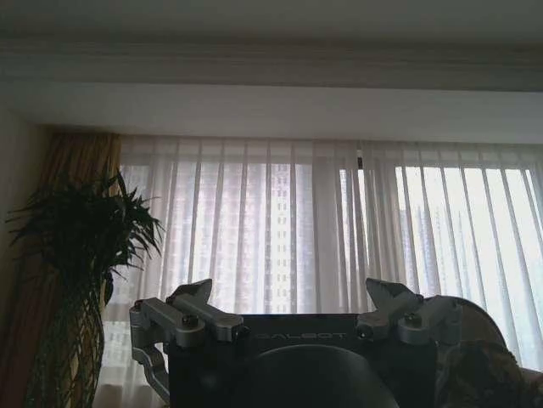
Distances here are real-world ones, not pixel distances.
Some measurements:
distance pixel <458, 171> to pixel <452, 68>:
3.5 feet
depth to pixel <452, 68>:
6.4 feet
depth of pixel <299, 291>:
8.0 feet
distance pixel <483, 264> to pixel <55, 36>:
10.7 feet
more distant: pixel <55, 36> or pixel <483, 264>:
pixel <483, 264>
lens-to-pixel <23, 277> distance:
7.5 feet
